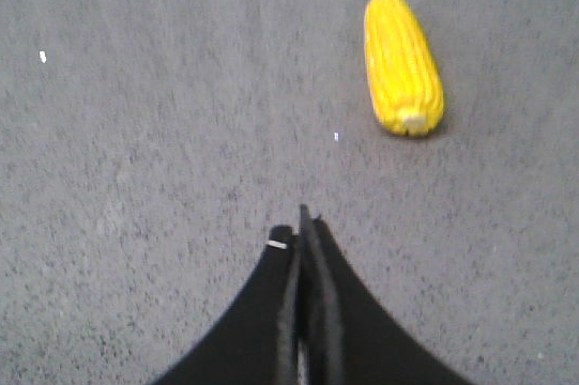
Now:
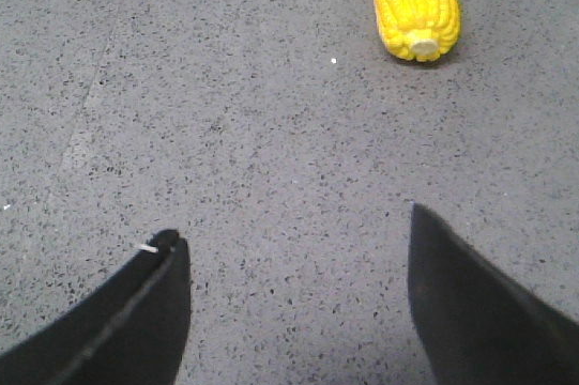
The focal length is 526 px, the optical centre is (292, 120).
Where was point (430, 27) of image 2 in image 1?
[418, 106]
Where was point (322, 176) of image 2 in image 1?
hidden
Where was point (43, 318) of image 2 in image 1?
[77, 367]
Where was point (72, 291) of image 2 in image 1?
[103, 343]
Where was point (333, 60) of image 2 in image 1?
[335, 135]
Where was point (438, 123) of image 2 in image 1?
[431, 187]
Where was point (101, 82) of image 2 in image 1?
[130, 159]
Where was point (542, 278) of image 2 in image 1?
[531, 324]
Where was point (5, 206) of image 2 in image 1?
[45, 269]
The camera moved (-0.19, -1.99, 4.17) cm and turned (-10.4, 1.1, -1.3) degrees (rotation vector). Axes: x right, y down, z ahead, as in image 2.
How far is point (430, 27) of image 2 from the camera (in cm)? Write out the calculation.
Match in image 1: (418, 106)
Lens distortion: small
With the camera's turn undone = (418, 106) rotated by (10.4, -1.1, 1.3) degrees = (411, 12)
Parallax in x = 411 − 430 = -19 px
Pixels from centre = 411 − 292 = 119 px
Depth = (focal length × move right − pixels from centre × move ahead) / parallax = (526 × (-0.19) − 119 × 4.17) / (-19) = (-99.94 − 496.23) / (-19) = -596.17 / (-19) = 31.4 cm
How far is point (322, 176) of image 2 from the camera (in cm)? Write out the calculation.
Match in image 1: hidden, so can't triangulate
Depth ≈ 30.1 cm
